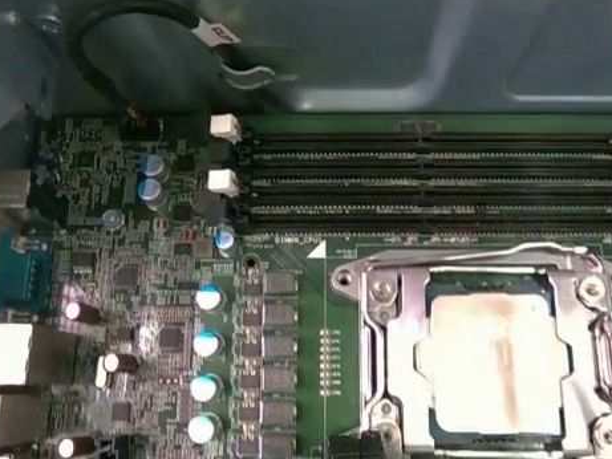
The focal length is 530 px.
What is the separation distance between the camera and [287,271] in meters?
0.178

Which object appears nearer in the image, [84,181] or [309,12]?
[309,12]

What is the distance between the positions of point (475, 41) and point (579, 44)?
32mm

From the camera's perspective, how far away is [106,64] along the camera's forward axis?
169mm

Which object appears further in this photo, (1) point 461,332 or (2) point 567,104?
(2) point 567,104

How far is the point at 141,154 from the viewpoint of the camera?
0.643 ft

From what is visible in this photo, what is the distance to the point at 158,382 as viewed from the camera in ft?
0.565

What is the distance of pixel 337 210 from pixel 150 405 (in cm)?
9.0

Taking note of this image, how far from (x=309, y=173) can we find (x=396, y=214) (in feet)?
0.110

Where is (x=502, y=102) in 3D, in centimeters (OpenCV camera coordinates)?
(7.1, -4.6, 19.0)

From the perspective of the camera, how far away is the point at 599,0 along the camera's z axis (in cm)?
14.1

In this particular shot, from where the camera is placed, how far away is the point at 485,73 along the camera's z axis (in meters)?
0.175

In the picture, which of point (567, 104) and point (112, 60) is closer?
point (112, 60)

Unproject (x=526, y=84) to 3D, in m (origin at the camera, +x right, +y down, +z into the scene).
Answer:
(0.076, -0.050, 0.180)

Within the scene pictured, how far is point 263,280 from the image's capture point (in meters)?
0.175

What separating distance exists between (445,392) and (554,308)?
0.150 ft

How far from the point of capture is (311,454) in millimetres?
164

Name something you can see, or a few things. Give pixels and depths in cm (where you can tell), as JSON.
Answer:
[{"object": "case wall", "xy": [436, 9], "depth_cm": 15.0}, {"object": "thin wire locking lever", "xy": [511, 252]}, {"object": "cpu cover", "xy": [392, 328], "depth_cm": 16.8}]
